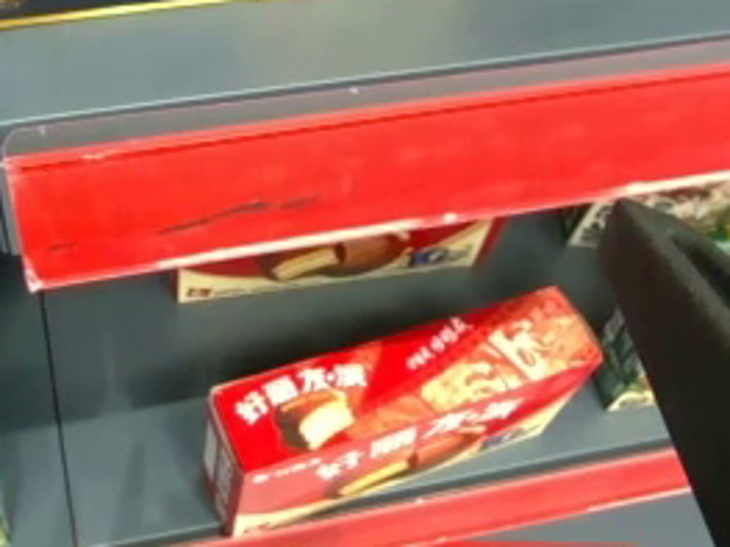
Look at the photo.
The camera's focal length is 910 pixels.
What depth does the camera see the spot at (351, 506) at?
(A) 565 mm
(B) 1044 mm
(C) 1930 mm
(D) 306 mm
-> A
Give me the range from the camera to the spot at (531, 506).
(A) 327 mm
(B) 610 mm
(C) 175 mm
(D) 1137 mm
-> B
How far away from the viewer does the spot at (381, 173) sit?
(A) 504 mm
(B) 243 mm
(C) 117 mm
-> B
